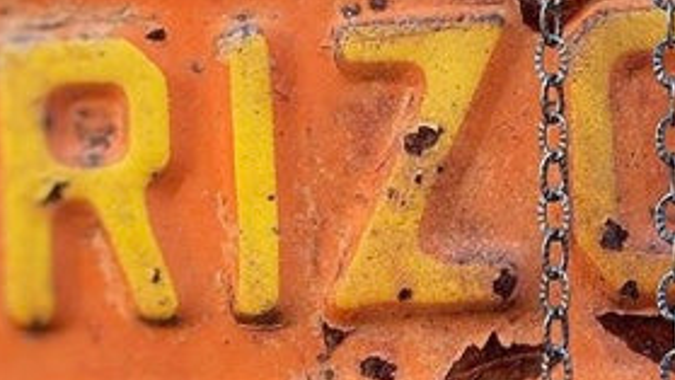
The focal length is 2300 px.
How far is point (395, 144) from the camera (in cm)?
21.4
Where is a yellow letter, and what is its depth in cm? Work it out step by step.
Pixel: (83, 175)
Edge pixels: (47, 325), (73, 42)
Apparent size = √((73 - 47)² + (325 - 42)²) = 284 px
Real size ≈ 2.7 cm
Depth = focal length · real size / apparent size = 2300 · 2.7 / 284 = 21.9 cm
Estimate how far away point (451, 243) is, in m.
0.214
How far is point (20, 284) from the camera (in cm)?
21.9
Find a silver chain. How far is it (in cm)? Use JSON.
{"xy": [673, 139], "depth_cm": 21.1}
